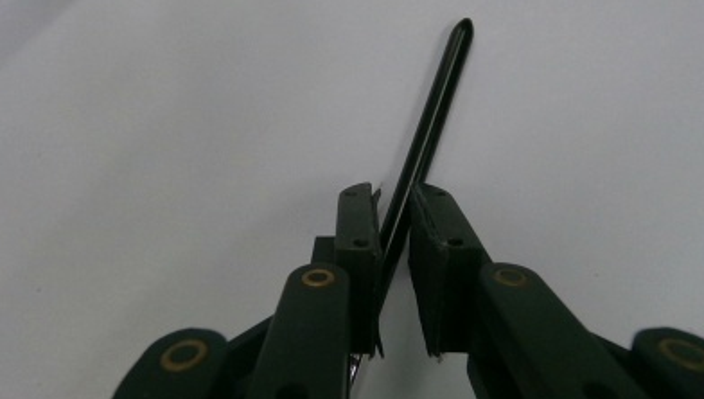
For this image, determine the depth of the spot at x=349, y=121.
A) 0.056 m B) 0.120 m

B)

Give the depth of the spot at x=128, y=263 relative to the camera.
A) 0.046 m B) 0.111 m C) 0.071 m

B)

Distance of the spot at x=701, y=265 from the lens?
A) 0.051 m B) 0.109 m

B)

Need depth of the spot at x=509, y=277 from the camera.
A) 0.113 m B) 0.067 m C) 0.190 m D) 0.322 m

B)

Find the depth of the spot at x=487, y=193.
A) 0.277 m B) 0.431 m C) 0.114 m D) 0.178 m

C)

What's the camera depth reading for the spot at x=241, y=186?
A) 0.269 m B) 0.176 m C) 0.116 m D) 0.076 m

C)

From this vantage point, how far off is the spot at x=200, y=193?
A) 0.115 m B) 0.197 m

A)

